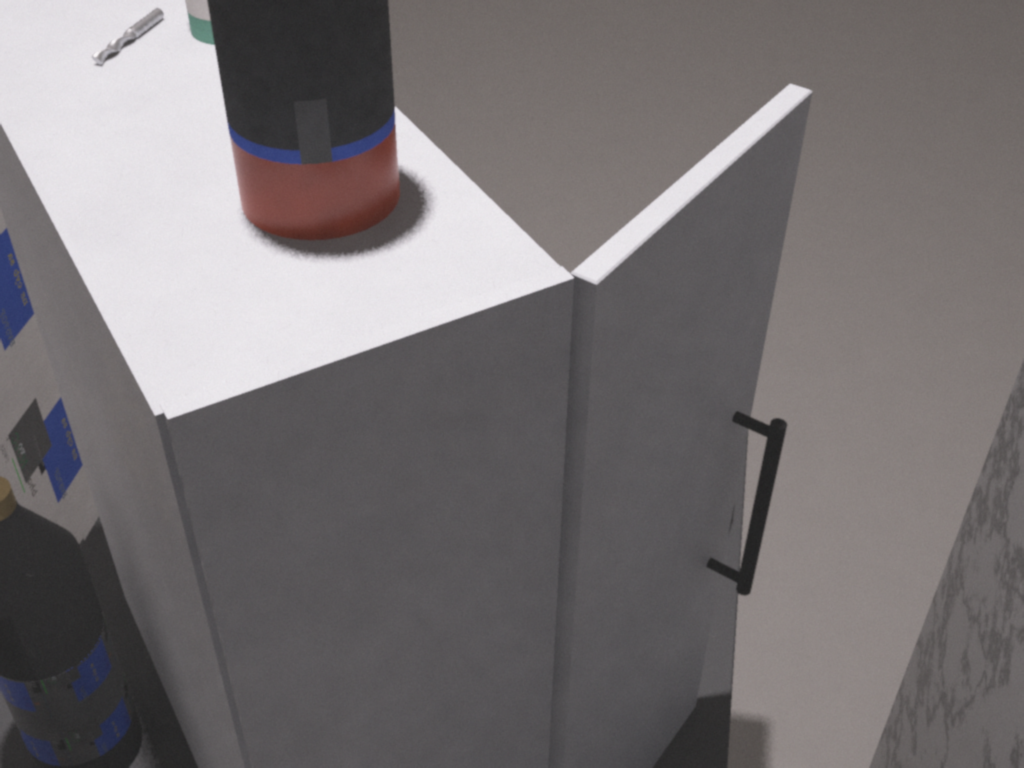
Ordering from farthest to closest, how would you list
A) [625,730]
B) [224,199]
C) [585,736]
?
[625,730] > [585,736] > [224,199]

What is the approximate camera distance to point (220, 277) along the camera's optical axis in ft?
1.744

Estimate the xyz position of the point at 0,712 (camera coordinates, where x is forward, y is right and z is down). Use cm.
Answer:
(104.9, -44.3, 28.5)

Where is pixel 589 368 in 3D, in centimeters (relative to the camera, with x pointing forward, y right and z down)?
(56.5, 3.6, -0.7)

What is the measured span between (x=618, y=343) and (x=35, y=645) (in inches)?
20.77

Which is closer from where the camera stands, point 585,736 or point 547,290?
point 547,290

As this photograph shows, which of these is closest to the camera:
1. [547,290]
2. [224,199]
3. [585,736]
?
[547,290]

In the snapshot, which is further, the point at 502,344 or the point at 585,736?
the point at 585,736

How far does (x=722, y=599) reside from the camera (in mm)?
1148

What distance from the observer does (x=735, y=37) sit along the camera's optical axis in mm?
3982

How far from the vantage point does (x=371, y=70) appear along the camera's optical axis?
51.6 centimetres

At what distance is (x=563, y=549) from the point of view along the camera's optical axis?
657 mm

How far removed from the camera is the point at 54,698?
2.981ft

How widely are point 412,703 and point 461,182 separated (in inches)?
11.28

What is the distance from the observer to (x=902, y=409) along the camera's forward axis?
2.631m

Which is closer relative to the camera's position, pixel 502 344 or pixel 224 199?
pixel 502 344

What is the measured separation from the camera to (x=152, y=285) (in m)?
0.527

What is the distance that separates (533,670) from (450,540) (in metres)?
0.153

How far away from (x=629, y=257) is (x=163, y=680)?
2.226 feet

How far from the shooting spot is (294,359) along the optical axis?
1.606ft

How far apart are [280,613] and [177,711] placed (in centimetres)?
50.3

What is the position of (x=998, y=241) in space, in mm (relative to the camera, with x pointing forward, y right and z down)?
(3114, 1251, -366)

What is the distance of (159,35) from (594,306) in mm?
341
